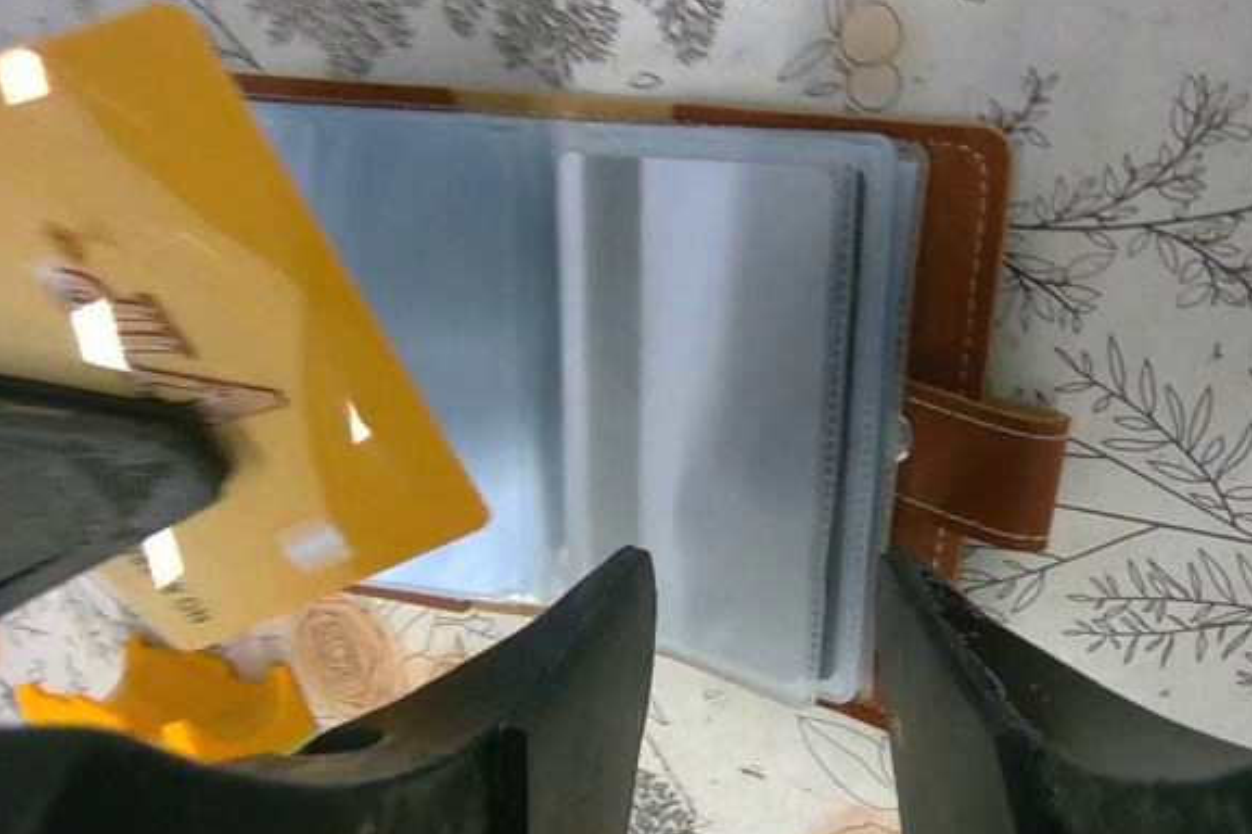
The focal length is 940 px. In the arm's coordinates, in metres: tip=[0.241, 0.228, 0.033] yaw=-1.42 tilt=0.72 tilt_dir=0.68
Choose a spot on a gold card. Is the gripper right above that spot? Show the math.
Gold card: at (85, 246)
Where the gripper would land: (800, 535)
Gap right in the picture ≈ -0.065 m
Gap up in the picture ≈ 0.052 m
Picture right, in the arm's axes = (cos(yaw), sin(yaw)) = (cos(-1.42), sin(-1.42)) = (0.150, -0.989)
Picture up, in the arm's axes = (-sin(yaw), cos(yaw)) = (0.989, 0.150)
Move = gap right × picture right + gap up × picture up = -0.065 × (0.150, -0.989) + 0.052 × (0.989, 0.150) = (0.042, 0.072) m
New position = tip + move = (0.241, 0.228) + (0.042, 0.072) = (0.283, 0.300) m
Distance to move = √(0.042² + 0.072²) = 0.083 m
Lined up (within 0.02 m)? 0.083 ≥ 0.02, so no
